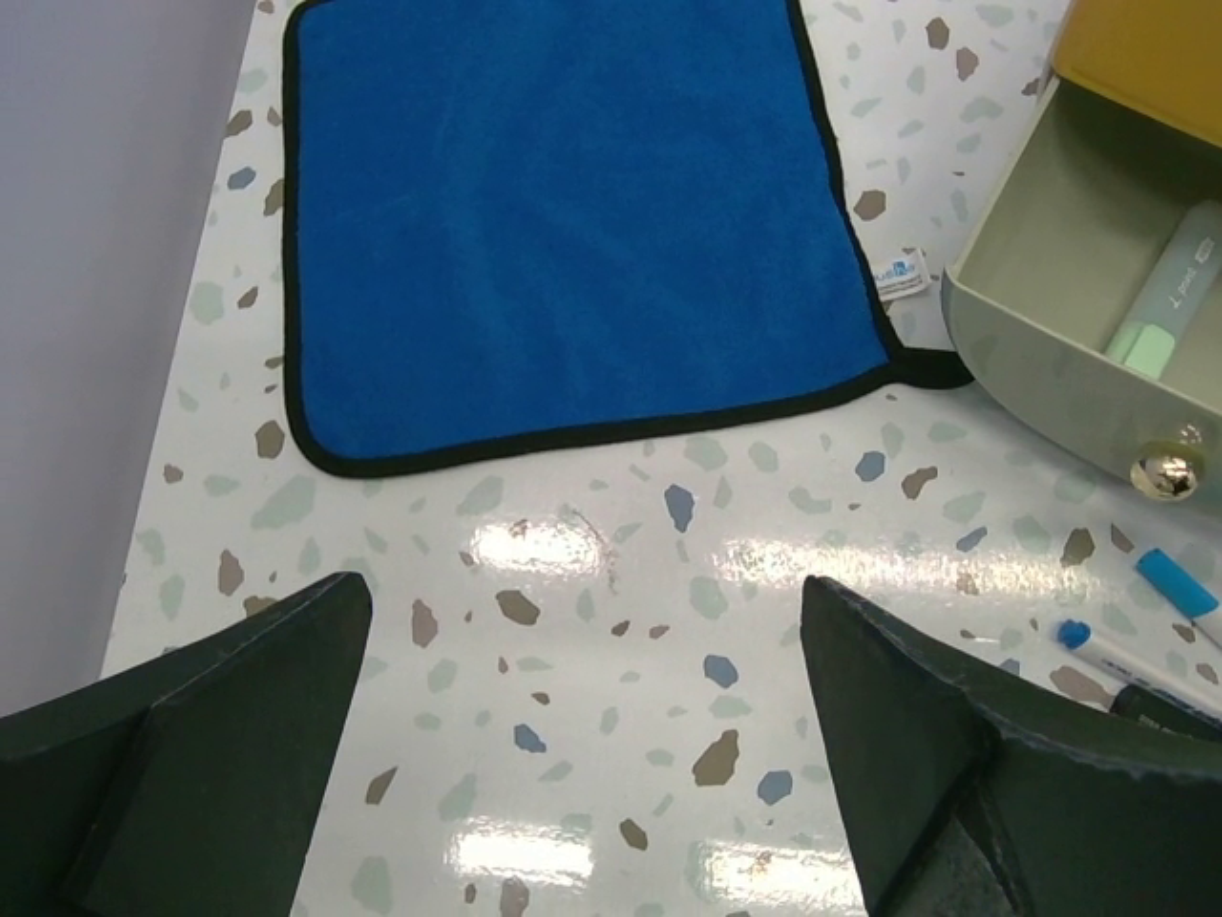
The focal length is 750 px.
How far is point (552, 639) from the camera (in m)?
0.327
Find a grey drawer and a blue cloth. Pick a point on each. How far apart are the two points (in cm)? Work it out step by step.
Grey drawer: at (1051, 409), depth ≈ 29.6 cm
Blue cloth: at (575, 213), depth ≈ 37.1 cm
Gap in the image plane ≈ 22.1 cm
Depth gap = 37.1 − 29.6 = 7.5 cm
Total distance = √(gap in the image plane² + depth gap²) = √(22.1² + 7.5²) = 23.3 cm
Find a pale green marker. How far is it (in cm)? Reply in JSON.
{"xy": [1169, 287], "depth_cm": 31.6}
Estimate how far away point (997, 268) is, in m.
0.294
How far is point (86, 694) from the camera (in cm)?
8.5
